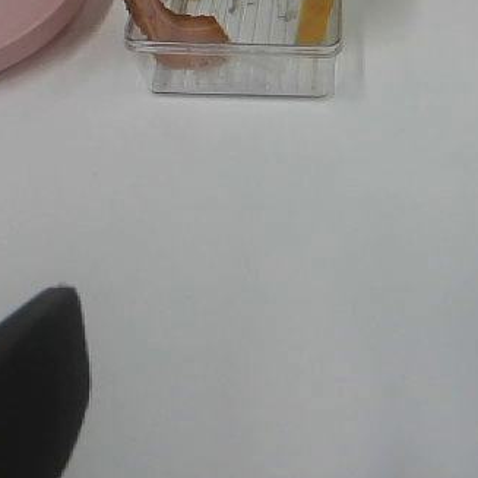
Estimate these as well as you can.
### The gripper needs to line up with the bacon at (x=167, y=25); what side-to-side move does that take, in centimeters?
8.3 centimeters to the left, approximately.

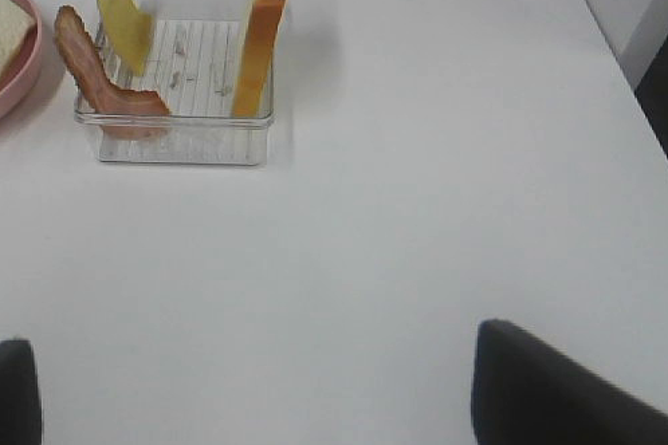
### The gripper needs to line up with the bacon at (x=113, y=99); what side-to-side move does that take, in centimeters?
8.3 centimeters to the left, approximately.

